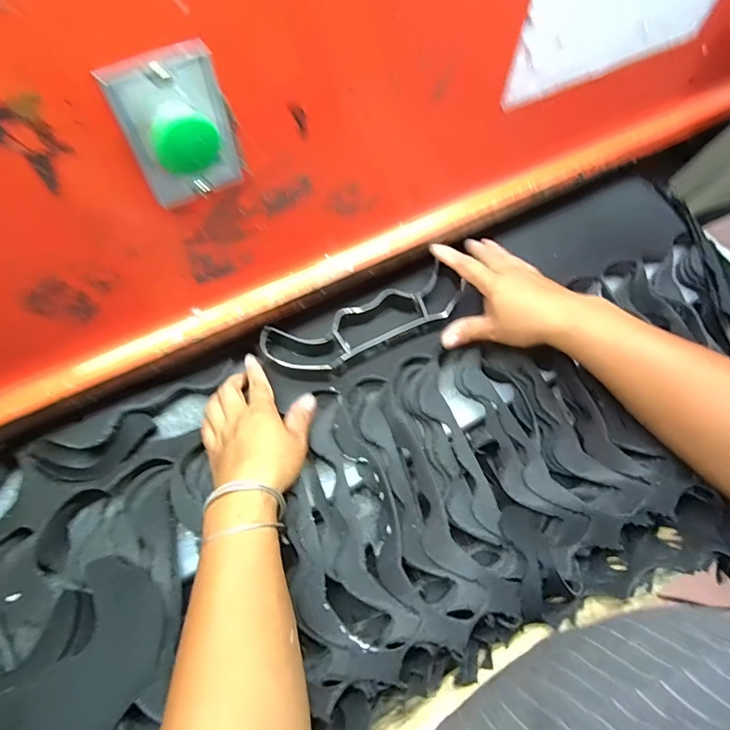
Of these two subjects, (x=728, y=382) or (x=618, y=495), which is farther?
(x=618, y=495)

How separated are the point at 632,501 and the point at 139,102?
453mm

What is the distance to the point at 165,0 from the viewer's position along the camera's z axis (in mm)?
218

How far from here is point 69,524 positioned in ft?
1.33

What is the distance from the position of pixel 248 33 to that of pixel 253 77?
0.02 m

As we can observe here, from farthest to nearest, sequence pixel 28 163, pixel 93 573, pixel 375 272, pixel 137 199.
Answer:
pixel 375 272 > pixel 93 573 > pixel 137 199 > pixel 28 163

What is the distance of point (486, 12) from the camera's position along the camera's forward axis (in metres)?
0.32

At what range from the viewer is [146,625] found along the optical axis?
35.1 centimetres

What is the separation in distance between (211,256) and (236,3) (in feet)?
0.58

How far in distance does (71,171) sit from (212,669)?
1.025 ft

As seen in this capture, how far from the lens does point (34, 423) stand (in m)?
0.39

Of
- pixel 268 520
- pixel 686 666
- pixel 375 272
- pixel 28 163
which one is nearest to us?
pixel 686 666

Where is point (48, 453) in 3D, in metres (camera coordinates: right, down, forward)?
(-0.304, 0.084, 0.420)

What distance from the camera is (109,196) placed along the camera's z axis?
28.6 cm

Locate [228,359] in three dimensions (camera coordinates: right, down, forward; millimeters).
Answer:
(-147, -6, 475)

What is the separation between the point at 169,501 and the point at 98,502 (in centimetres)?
8.0

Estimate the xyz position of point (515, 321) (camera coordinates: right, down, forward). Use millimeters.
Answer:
(138, -40, 419)

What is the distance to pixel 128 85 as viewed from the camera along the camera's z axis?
237mm

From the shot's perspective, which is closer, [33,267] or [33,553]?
[33,267]

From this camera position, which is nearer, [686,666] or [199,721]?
[686,666]

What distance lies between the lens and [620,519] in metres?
0.37

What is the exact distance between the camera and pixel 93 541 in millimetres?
398

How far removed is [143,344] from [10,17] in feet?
0.80
